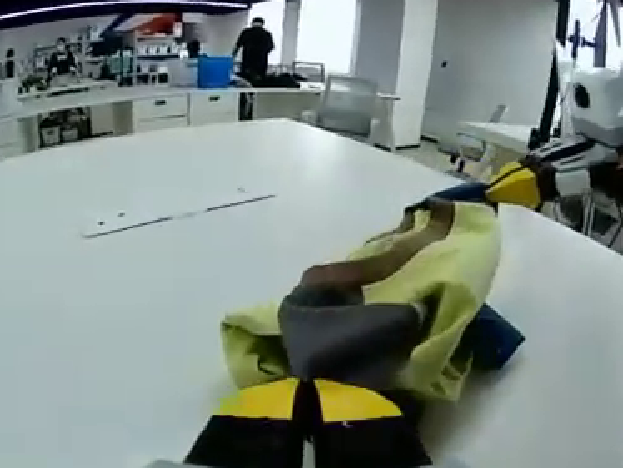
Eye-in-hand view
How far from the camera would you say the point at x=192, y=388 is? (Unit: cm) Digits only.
22.6
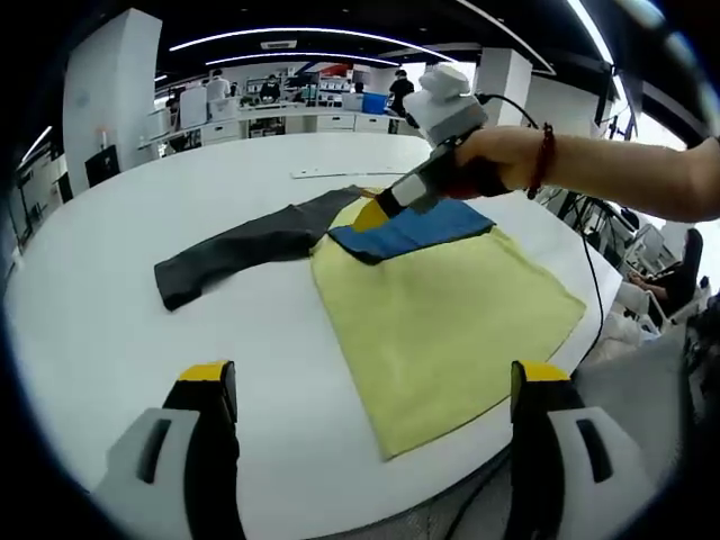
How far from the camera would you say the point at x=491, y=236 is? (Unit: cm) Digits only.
39.2
